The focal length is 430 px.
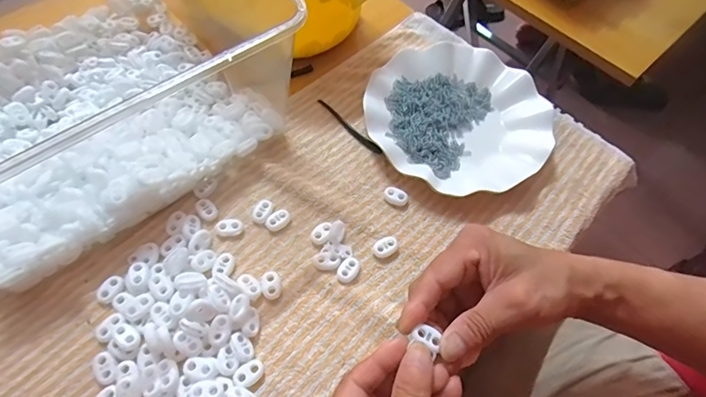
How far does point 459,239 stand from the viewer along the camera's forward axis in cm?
29.9

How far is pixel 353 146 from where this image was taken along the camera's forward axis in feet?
1.386

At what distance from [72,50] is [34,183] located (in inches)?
6.54

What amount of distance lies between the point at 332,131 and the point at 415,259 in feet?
0.505

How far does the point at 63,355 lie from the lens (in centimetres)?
31.5

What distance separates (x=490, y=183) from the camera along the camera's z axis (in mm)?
389

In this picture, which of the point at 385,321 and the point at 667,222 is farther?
the point at 667,222

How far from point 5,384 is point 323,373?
0.224 metres

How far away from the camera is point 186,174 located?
35.3 cm

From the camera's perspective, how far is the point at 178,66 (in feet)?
1.464

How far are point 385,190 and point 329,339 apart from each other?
0.140 m

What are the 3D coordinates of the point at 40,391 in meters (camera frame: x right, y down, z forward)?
(-0.219, 0.136, 0.302)

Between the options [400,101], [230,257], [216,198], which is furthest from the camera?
[400,101]

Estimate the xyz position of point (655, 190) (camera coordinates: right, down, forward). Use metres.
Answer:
(0.770, -0.021, 1.097)

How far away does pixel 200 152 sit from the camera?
37.9 cm

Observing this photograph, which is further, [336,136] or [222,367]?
[336,136]

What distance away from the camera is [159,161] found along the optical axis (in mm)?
358

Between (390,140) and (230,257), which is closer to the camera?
(230,257)

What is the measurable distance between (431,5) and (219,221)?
1195 mm

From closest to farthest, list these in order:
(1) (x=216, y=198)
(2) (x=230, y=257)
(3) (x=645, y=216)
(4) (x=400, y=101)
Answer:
(2) (x=230, y=257) < (1) (x=216, y=198) < (4) (x=400, y=101) < (3) (x=645, y=216)

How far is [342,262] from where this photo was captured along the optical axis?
1.164 ft

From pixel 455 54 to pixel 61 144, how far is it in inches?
14.99

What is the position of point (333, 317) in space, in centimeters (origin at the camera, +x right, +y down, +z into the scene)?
(-1.5, 9.3, 33.8)
